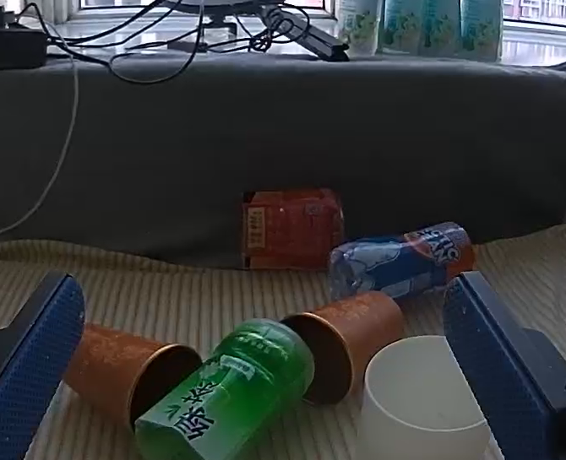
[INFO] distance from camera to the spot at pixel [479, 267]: 50.7cm.
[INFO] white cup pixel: [416, 430]
